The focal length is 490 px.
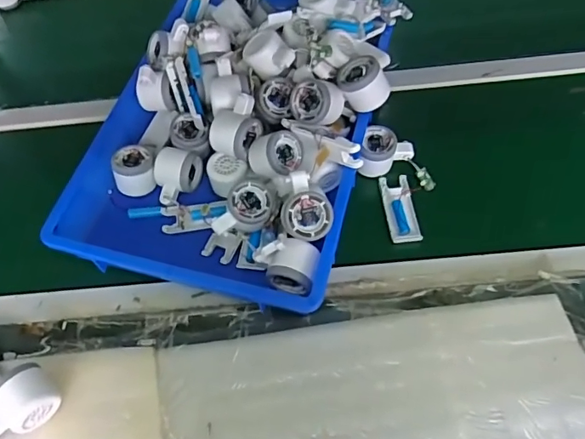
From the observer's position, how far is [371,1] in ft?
2.45

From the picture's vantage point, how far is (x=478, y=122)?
0.78 metres

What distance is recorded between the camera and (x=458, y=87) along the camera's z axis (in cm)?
80.0

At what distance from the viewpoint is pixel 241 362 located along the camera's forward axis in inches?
22.79

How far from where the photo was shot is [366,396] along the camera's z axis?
0.56 m

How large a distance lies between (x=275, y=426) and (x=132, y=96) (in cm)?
50.4

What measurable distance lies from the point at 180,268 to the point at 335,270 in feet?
0.67

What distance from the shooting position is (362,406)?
0.55 m

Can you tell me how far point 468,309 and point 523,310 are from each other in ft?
0.21

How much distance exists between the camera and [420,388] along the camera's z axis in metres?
0.56

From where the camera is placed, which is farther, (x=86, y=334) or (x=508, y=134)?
(x=508, y=134)

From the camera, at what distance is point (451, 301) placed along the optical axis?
1.988ft

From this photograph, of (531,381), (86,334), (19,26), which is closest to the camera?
(531,381)

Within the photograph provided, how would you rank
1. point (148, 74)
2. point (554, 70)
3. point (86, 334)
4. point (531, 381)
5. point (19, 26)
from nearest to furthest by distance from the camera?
point (531, 381) → point (86, 334) → point (148, 74) → point (554, 70) → point (19, 26)

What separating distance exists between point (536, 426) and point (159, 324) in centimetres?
44.7

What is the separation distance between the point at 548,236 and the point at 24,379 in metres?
0.67

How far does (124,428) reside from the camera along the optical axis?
543 mm

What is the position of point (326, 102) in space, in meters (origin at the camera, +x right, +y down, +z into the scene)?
(0.043, -0.150, 0.628)

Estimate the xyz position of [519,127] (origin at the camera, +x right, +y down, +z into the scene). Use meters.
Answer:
(0.347, -0.142, 0.761)

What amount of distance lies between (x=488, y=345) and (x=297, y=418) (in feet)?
0.78

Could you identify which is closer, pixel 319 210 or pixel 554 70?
pixel 319 210

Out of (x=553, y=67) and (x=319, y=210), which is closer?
(x=319, y=210)

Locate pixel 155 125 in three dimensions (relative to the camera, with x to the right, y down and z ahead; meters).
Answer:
(-0.209, -0.143, 0.734)
